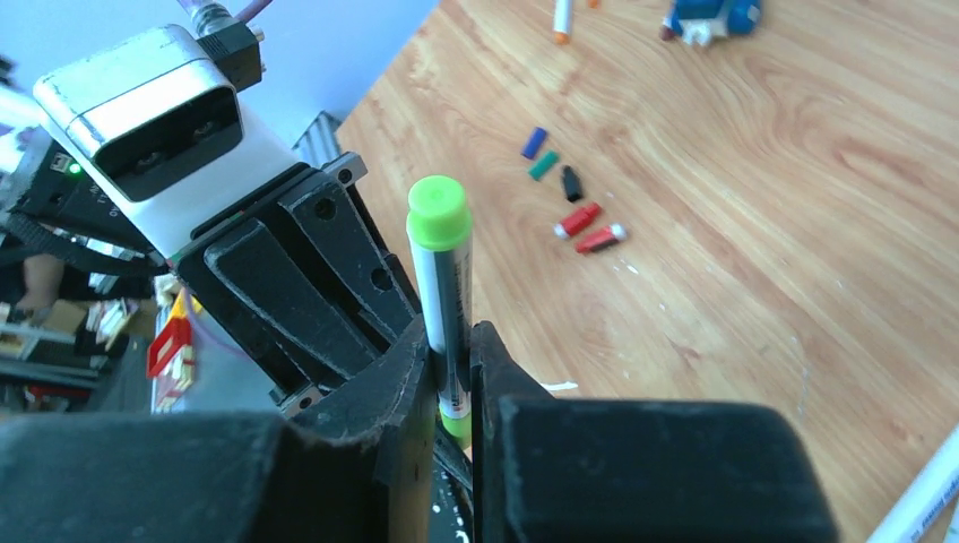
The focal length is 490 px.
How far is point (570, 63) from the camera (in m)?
0.478
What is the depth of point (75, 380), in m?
3.772
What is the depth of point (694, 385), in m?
0.315
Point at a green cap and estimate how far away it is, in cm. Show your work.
Pixel: (441, 217)
Edges: (439, 175), (439, 251)
Size in pixels = 251 - 175 = 76 px
Actual size ≈ 1.4 cm
Distance from the camera = focal length × actual size / size in pixels = 490 × 1.4 / 76 = 9.0 cm
